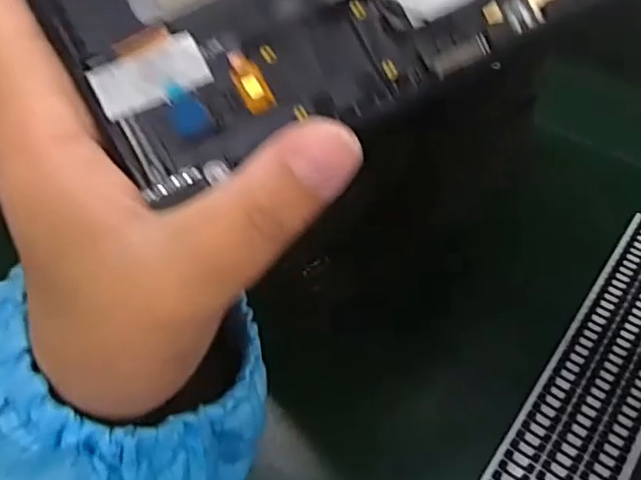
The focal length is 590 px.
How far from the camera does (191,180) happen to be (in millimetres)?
132

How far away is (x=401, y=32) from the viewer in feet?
0.416

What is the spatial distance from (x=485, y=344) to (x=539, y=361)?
0.120 ft

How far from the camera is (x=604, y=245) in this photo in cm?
40.8

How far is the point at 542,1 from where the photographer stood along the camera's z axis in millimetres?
124

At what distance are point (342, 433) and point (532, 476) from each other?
11.2 cm

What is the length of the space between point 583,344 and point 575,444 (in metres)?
0.068

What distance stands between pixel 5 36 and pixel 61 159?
2.8 centimetres

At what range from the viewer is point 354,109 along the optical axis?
130 mm

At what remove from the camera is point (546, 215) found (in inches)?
16.14

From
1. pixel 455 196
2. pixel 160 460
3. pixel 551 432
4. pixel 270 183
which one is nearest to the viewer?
pixel 270 183

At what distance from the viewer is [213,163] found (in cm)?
13.2

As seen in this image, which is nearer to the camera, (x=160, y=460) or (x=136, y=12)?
(x=136, y=12)

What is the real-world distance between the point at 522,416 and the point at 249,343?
226 mm

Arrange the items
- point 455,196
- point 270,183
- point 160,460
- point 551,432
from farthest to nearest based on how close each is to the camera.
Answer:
point 455,196
point 551,432
point 160,460
point 270,183

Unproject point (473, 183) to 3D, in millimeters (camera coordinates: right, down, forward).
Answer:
(111, -40, 407)

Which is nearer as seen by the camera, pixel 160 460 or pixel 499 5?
pixel 499 5

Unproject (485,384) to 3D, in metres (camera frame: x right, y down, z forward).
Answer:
(0.106, 0.091, 0.361)

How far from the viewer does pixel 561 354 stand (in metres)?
0.363

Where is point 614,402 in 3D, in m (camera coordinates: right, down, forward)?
(0.181, 0.101, 0.337)

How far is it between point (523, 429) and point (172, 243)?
0.921 feet

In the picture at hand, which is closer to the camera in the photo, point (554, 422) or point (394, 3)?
point (394, 3)

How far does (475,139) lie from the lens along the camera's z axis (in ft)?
1.338
